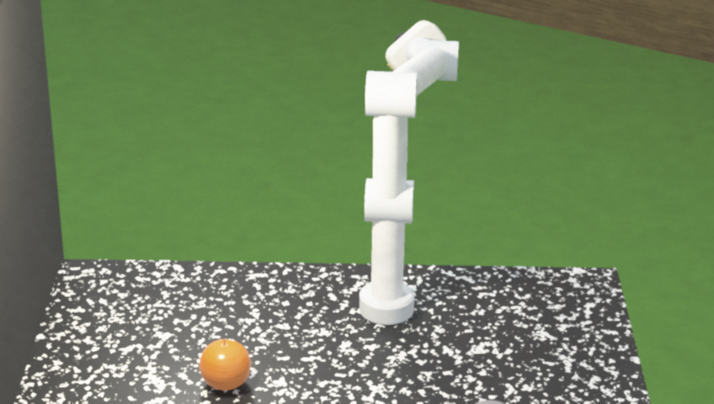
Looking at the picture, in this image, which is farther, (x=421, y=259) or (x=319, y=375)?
(x=421, y=259)

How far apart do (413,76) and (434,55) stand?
25.7 centimetres

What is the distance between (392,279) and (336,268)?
7.47 inches

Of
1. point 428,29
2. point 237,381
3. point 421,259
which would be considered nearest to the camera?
point 237,381

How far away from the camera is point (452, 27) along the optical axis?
18.027 ft

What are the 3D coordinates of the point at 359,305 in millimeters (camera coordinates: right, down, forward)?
(5, 161, 2467)

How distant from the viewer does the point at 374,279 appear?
2.44m

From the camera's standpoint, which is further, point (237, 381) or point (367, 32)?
point (367, 32)

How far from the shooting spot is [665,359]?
3756mm

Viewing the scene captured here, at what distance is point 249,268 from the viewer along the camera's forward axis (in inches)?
101.84

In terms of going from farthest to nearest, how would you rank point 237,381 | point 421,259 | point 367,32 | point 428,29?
point 367,32 > point 421,259 > point 428,29 > point 237,381

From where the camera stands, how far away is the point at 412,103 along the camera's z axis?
224.0 centimetres

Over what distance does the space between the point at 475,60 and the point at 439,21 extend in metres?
0.34

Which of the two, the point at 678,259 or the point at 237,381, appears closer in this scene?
the point at 237,381

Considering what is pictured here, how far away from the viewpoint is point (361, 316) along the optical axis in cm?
246.9

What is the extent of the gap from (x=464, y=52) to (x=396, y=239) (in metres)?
2.98

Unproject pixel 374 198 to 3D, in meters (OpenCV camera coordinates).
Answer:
(0.026, -0.006, 2.354)

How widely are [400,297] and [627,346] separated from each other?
35.4 centimetres

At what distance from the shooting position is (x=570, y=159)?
464.4 centimetres

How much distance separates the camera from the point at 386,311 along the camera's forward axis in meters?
2.43

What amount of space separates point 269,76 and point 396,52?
2466 mm

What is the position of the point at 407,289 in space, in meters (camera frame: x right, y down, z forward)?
(0.078, 0.136, 2.474)

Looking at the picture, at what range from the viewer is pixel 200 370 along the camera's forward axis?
227.7 cm
